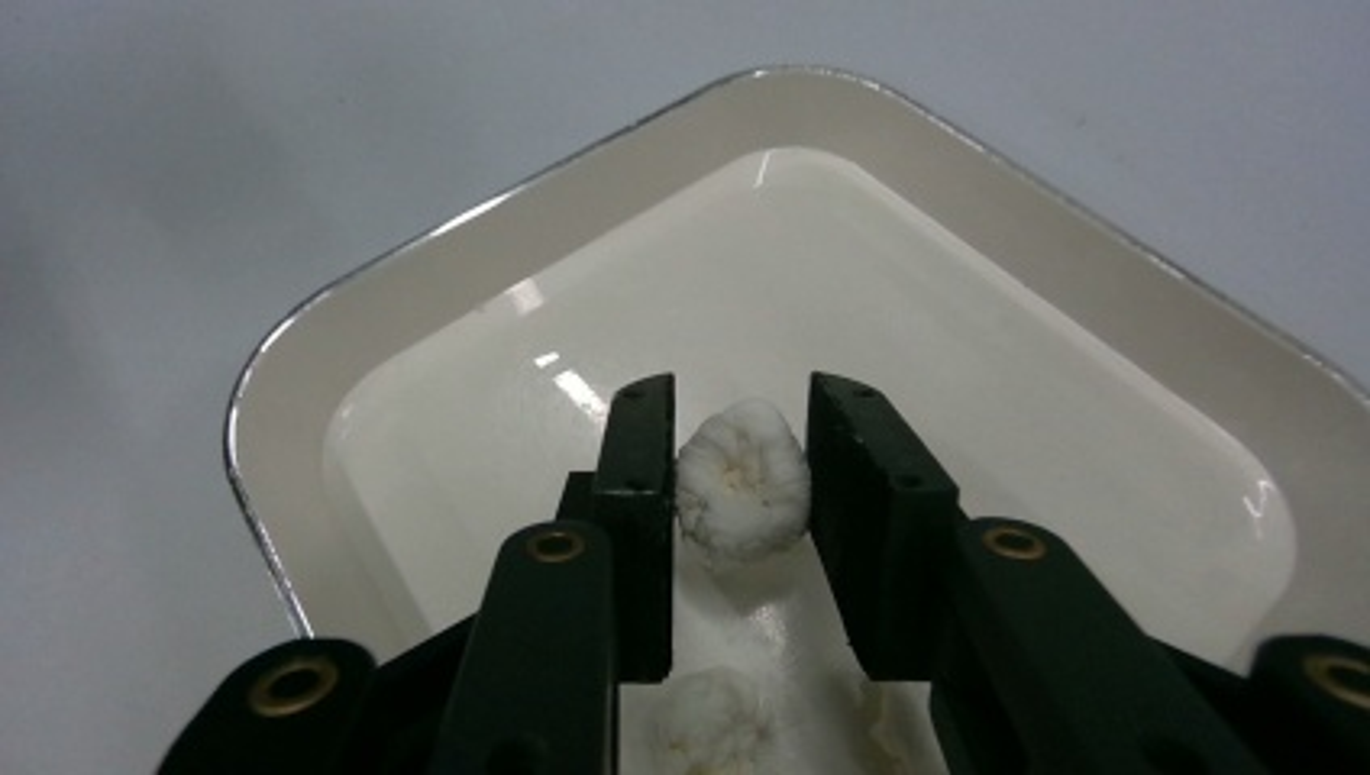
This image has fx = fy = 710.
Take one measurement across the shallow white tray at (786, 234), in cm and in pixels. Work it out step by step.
Actual span ≈ 18.0 cm
Edge pixels: (257, 358), (1333, 374)
Apparent span = √((1333 − 257)² + (374 − 358)²) = 1076 px
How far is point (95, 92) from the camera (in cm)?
20.2
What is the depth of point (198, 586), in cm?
12.0
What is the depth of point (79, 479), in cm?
13.3
